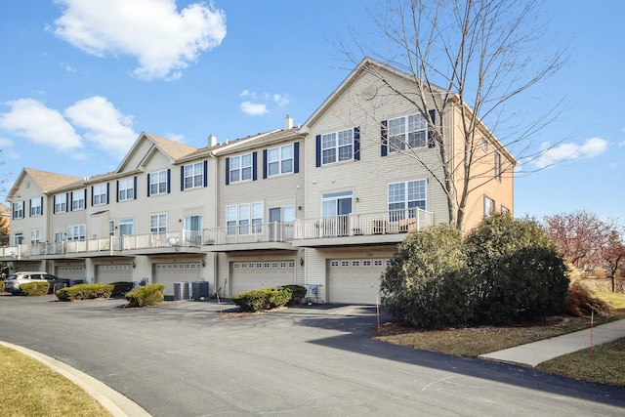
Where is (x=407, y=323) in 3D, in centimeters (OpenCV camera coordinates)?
(278, 337, 1363)

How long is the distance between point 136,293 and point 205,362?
13613mm

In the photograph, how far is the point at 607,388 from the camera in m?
7.41

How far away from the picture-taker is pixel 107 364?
31.7 ft

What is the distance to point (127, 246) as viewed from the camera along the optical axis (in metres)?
29.6

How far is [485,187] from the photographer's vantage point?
22.5 metres

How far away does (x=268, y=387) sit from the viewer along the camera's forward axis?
7781 millimetres

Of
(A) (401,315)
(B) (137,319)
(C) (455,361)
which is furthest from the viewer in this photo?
(B) (137,319)

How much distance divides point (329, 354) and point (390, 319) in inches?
218

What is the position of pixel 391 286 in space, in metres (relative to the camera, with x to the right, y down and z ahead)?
(2.31, 2.29, 13.67)

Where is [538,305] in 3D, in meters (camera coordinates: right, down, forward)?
(6.65, 2.84, 13.71)

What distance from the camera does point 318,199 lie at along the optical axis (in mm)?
22297

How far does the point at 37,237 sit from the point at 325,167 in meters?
32.1

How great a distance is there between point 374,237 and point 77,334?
10.8 metres

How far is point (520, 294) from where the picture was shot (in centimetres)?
1327

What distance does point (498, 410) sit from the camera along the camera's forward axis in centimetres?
645

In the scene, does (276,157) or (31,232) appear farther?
(31,232)

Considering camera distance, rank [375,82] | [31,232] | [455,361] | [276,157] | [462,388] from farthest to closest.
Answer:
1. [31,232]
2. [276,157]
3. [375,82]
4. [455,361]
5. [462,388]

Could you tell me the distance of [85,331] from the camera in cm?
1420

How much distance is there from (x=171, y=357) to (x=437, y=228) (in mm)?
8356

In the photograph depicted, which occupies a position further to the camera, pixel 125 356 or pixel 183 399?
pixel 125 356

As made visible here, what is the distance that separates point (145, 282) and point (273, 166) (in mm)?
12245

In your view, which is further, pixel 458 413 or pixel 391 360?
pixel 391 360
